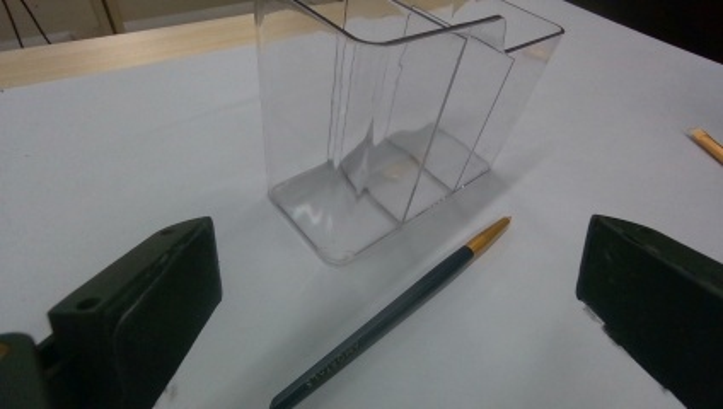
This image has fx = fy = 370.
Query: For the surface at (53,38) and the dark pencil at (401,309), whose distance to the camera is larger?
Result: surface at (53,38)
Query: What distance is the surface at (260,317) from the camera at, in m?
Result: 0.143
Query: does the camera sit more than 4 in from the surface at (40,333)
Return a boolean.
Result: true
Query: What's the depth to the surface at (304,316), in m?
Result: 0.146
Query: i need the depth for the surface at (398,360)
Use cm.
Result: 14.0
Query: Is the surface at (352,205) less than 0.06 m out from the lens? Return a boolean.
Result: false
